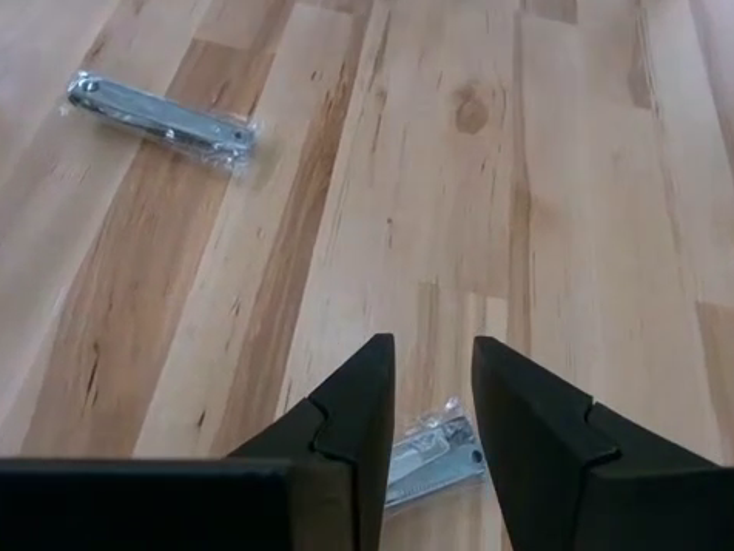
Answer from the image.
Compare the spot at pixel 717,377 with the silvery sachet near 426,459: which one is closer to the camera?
The silvery sachet near 426,459, I think.
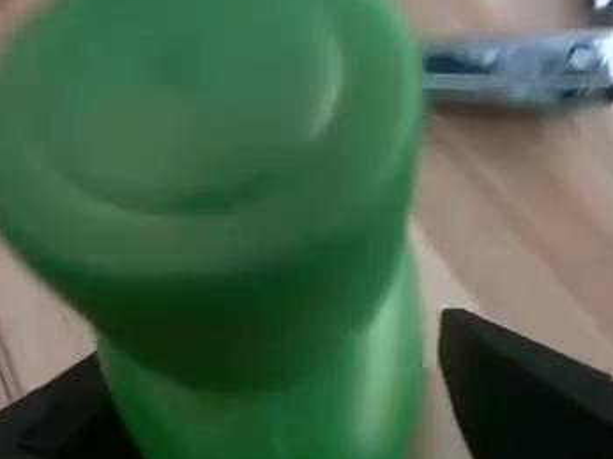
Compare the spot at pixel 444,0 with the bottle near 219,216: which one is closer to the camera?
The bottle near 219,216, I think.
